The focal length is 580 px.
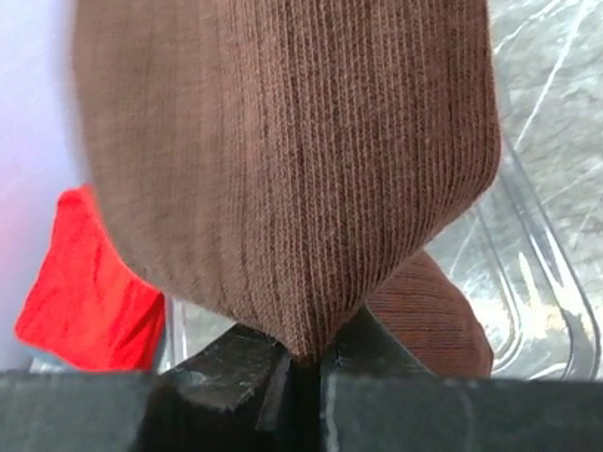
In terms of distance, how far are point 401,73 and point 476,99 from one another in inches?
0.57

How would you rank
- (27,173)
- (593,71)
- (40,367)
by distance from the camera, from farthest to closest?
(27,173), (40,367), (593,71)

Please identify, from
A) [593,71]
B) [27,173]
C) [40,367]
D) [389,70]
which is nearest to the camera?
[389,70]

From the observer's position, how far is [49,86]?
35.63 inches

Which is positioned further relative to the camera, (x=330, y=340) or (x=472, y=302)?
(x=472, y=302)

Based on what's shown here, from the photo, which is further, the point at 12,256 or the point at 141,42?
the point at 12,256

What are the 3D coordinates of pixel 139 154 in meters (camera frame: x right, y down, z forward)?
(-0.030, -0.013, 0.109)

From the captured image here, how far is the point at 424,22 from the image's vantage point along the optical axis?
8.8cm

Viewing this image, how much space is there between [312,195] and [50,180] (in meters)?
0.900

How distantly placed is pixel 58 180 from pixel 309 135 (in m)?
0.904

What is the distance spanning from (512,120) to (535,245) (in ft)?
0.345

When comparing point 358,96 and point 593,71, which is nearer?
point 358,96

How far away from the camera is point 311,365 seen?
85 millimetres

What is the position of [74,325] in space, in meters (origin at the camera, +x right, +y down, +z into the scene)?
(-0.260, 0.114, 0.690)

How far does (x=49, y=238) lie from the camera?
2.952ft

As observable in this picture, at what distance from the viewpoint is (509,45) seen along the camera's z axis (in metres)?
0.457

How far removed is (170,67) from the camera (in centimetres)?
10.3

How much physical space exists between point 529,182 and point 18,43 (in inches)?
30.81

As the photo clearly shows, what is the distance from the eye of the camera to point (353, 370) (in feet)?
0.260

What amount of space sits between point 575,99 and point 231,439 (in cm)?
42.2

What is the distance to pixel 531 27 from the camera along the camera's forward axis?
44.7 centimetres

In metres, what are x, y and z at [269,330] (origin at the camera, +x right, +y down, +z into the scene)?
(-0.005, 0.017, 0.095)

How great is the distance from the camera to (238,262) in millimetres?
99
